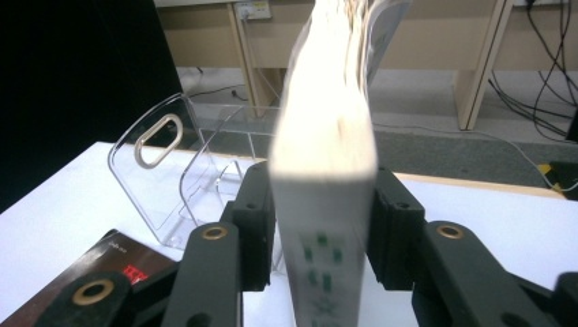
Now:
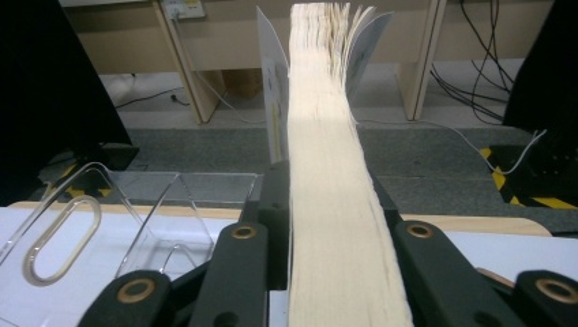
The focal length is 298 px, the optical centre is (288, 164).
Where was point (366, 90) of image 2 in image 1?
[419, 98]
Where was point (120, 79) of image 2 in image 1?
[190, 75]
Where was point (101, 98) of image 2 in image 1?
[175, 84]
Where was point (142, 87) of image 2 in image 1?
[207, 83]
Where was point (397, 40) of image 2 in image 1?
[454, 46]
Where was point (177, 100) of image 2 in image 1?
[237, 95]
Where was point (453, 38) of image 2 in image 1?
[516, 47]
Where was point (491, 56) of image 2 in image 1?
[558, 67]
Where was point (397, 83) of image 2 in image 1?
[453, 94]
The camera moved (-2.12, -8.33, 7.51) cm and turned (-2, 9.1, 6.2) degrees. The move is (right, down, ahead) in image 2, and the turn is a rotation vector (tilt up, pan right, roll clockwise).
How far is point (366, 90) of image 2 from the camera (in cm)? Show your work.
Same point in image 1: (419, 98)
Lens distortion: small
Without the rotation = (419, 98) rotated by (2, -9.1, -6.2) degrees = (359, 80)
Parallax in y = 80 − 90 = -10 px
Pixels from centre = 80 − 164 = -84 px
Depth = (focal length × move down − pixels from centre × move ahead) ÷ parallax = (298 × (-8.33) − (-84) × 7.51) ÷ (-10) = (-2482.34 − (-630.84)) ÷ (-10) = -1851.5 ÷ (-10) = 185.2 cm
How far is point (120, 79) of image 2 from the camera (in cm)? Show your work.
Same point in image 1: (190, 75)
Lens distortion: small
Without the rotation = (190, 75) rotated by (2, -9.1, -6.2) degrees = (122, 71)
Parallax in y = 71 − 79 = -8 px, too small to triangulate
Depth by eye ≈ 224.6 cm
